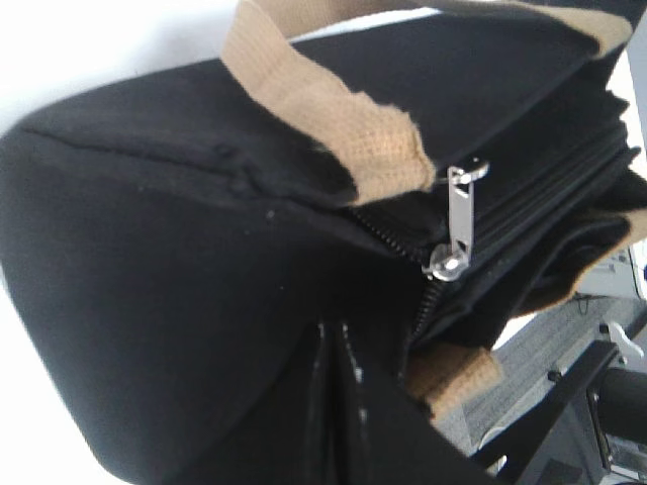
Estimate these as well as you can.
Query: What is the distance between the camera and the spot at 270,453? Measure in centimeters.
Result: Around 7.2 cm.
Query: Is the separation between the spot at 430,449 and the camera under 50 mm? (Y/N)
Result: N.
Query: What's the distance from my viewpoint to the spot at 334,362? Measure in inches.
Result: I'd say 4.0 in.
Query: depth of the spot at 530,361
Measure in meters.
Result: I'd estimate 1.678 m.
